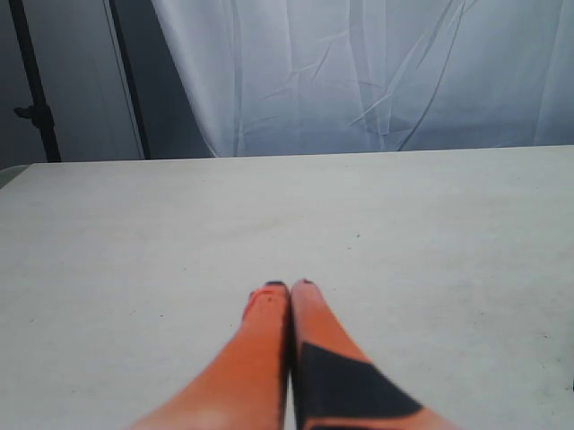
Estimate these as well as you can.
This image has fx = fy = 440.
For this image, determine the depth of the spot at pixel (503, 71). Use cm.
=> 71.3 cm
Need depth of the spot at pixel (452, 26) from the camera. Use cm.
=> 68.4 cm
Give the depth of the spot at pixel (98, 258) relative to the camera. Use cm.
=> 46.8 cm
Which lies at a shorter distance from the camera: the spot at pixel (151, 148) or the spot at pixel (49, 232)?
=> the spot at pixel (49, 232)
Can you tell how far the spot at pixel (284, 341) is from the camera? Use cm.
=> 9.1 cm
